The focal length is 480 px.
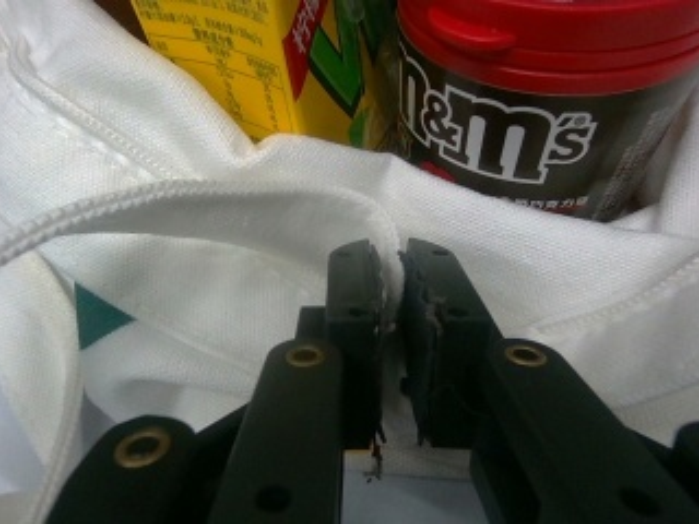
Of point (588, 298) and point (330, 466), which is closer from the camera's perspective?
point (330, 466)

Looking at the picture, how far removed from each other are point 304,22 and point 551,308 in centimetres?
7.5

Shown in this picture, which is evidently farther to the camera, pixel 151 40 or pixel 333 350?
pixel 151 40

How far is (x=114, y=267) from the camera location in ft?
0.298

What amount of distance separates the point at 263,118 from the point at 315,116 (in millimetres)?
13

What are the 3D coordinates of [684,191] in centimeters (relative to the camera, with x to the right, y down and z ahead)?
(7.7, -1.6, 11.0)

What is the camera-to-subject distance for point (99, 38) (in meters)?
0.093

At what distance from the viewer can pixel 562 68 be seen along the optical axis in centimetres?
8.1

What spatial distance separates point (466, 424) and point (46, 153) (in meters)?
0.094

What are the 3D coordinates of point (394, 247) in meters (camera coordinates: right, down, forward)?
(0.008, -0.003, 0.089)

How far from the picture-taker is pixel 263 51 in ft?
0.321

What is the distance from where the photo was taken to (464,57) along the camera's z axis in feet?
0.284

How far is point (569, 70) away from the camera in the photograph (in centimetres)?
8.1

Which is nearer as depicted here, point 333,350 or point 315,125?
point 333,350

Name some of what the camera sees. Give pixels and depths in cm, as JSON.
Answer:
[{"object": "yellow carton", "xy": [226, 60], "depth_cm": 10.4}]

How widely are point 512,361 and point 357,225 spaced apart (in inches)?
1.53

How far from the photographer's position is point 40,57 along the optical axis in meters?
0.099

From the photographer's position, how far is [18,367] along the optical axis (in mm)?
109
